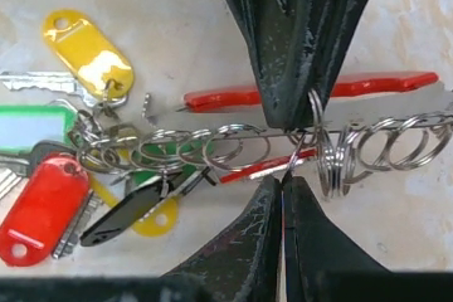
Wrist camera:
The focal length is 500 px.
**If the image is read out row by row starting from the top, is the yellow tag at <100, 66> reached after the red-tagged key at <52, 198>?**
no

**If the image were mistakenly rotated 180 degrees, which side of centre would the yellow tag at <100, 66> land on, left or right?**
right

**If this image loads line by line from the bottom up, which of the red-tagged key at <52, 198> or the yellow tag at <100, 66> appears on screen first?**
the red-tagged key

